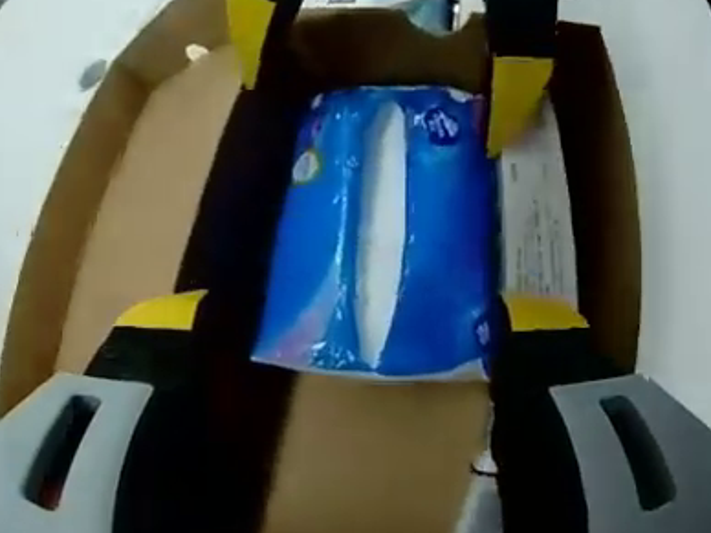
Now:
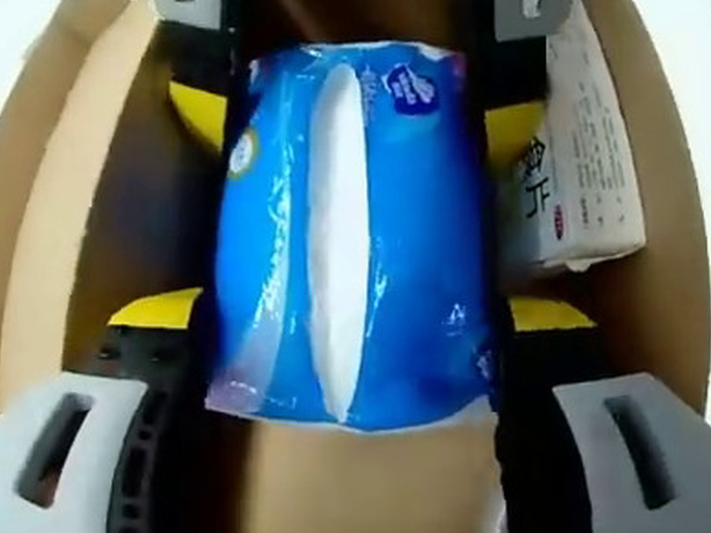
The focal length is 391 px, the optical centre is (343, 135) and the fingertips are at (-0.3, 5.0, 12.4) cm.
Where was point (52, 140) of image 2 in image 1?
[114, 177]
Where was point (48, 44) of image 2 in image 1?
[112, 88]
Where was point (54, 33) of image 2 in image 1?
[117, 77]
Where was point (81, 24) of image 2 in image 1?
[144, 71]
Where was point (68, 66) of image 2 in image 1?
[129, 110]
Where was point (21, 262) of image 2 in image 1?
[83, 275]
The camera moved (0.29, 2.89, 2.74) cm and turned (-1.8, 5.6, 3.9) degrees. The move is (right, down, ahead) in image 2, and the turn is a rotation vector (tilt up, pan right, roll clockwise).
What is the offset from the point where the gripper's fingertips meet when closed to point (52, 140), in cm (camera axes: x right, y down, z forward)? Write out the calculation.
Match in image 1: (114, 177)
Lens distortion: too large to triangulate
Estimated depth ≈ 19.1 cm
Right of the camera ≈ -17.9 cm
Down from the camera ≈ 0.3 cm
Offset = (right, down, depth) - fingertips = (-17.9, 0.3, 19.1) - (-0.3, 5.0, 12.4) = (-17.6, -4.7, 6.7) cm
Between the fingers? no
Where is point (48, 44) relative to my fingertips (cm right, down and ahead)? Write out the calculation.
Match in image 1: (112, 88)
Lens distortion: too large to triangulate
Estimated depth ≈ 19.6 cm
Right of the camera ≈ -19.2 cm
Down from the camera ≈ -5.9 cm
Offset = (right, down, depth) - fingertips = (-19.2, -5.9, 19.6) - (-0.3, 5.0, 12.4) = (-18.9, -10.9, 7.2) cm
Between the fingers? no
